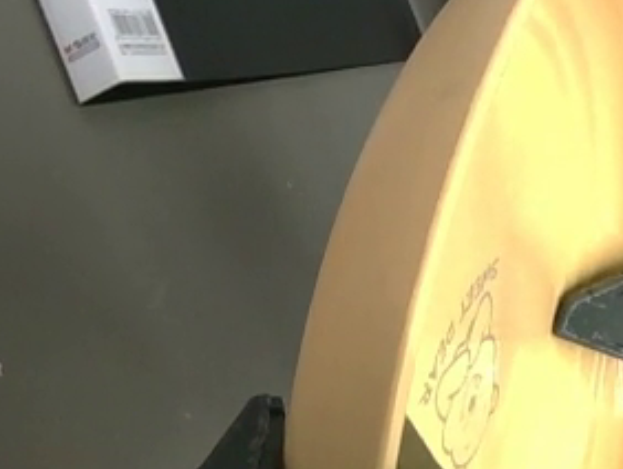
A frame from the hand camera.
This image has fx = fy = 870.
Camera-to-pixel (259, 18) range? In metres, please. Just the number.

0.424

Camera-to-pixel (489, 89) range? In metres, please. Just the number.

0.104

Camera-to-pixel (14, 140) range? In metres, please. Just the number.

0.327

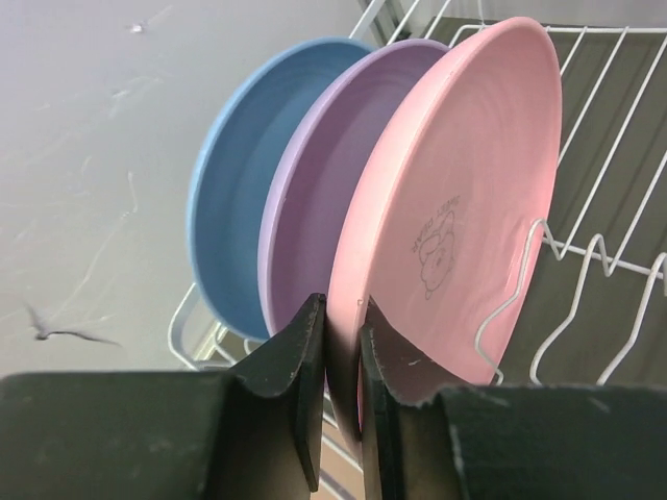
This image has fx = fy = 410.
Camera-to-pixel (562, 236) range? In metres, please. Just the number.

0.291

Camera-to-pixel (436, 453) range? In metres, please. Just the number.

0.034

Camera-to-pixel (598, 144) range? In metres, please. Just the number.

0.306

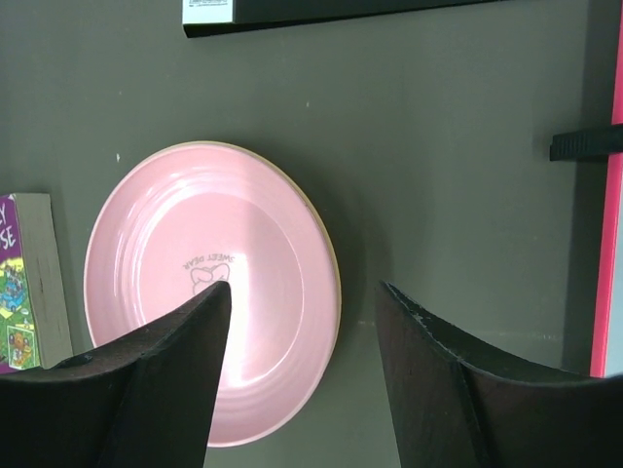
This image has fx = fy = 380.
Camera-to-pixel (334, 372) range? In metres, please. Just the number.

0.261

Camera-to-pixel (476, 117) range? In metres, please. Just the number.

0.220

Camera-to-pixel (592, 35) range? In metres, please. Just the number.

0.198

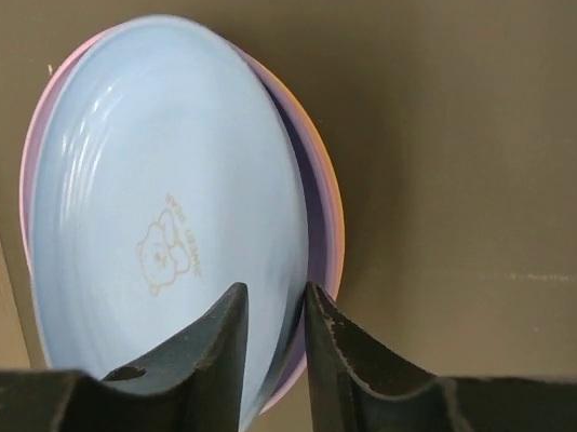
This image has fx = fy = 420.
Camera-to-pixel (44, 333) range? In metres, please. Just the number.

0.226

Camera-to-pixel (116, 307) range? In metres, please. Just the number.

0.222

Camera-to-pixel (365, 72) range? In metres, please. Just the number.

0.202

